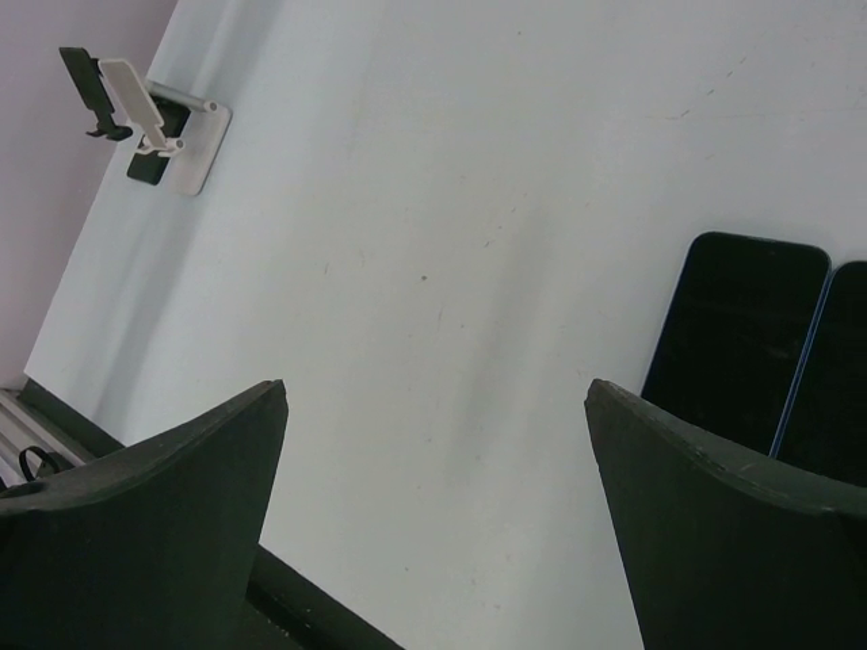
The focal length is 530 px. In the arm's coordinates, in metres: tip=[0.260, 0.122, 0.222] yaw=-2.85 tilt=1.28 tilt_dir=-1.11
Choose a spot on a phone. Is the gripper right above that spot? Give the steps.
Phone: pixel (738, 325)
Spot straight below the gripper: (604, 457)
Error right in the picture: about 0.085 m
Error up in the picture: about 0.066 m
Picture right, in the arm's axes = (cos(yaw), sin(yaw)) = (cos(-2.85), sin(-2.85)) = (-0.958, -0.287)
Picture up, in the arm's axes = (-sin(yaw), cos(yaw)) = (0.287, -0.958)
Move = error right * picture right + error up * picture up = 0.085 * (-0.958, -0.287) + 0.066 * (0.287, -0.958) = (-0.062, -0.088) m
Target = tip + move = (0.260, 0.122) + (-0.062, -0.088) = (0.198, 0.034) m
Length of the move = sqrt((-0.062)^2 + (-0.088)^2) = 0.108 m
Lined up (within 0.02 m)? 0.108 >= 0.02, so no
